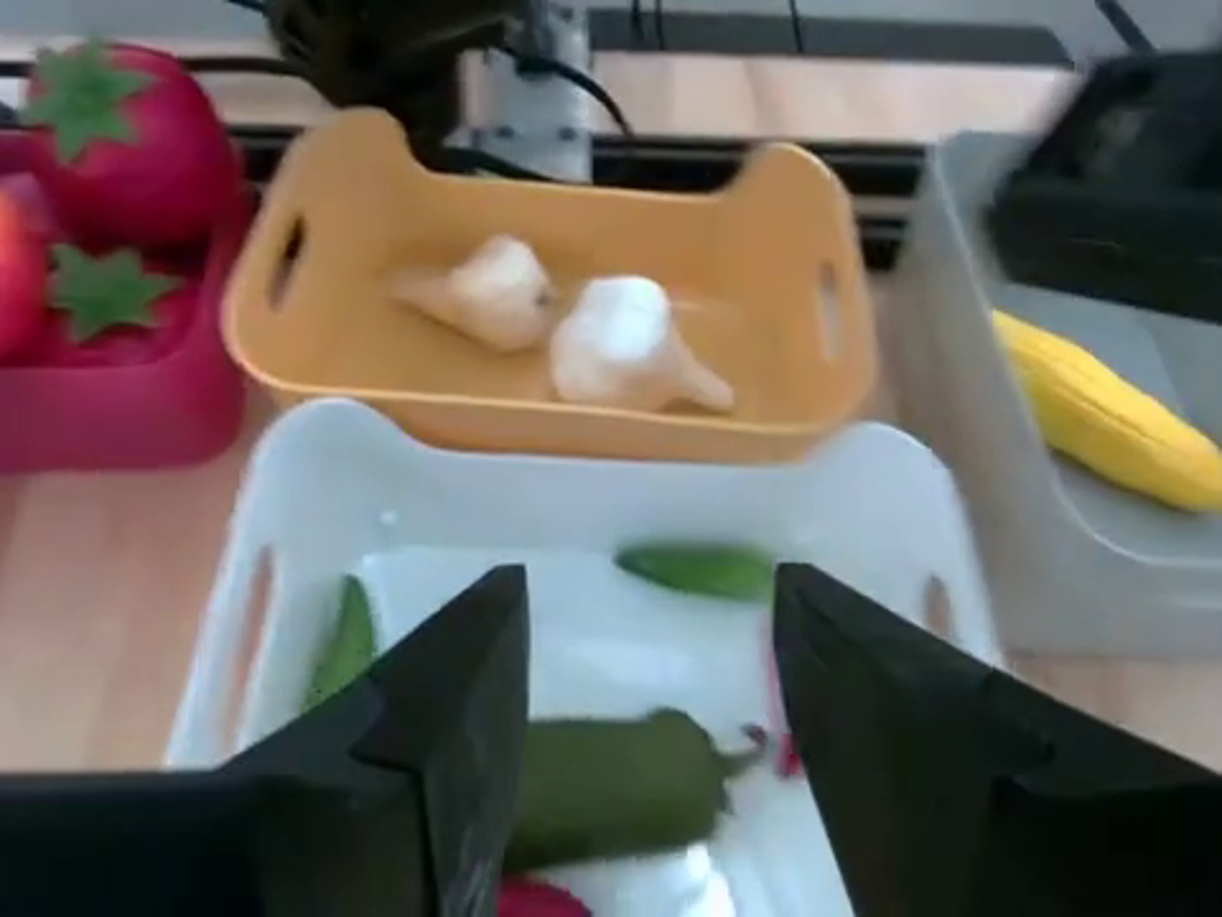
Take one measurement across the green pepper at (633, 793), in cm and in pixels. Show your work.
Physical size ≈ 3.7 cm
Edge pixels: (627, 719), (639, 853)
Apparent size = √((639 − 627)² + (853 − 719)²) = 135 px
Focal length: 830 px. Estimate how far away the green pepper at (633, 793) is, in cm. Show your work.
Distance = focal length × physical size ÷ apparent size = 830 × 3.7 ÷ 135 = 22.7 cm
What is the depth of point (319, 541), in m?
0.265
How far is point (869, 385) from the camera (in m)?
0.255
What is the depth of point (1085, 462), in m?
0.331
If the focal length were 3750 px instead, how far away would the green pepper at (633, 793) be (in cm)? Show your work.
Distance = focal length × physical size ÷ apparent size = 3750 × 3.7 ÷ 135 = 102.8 cm
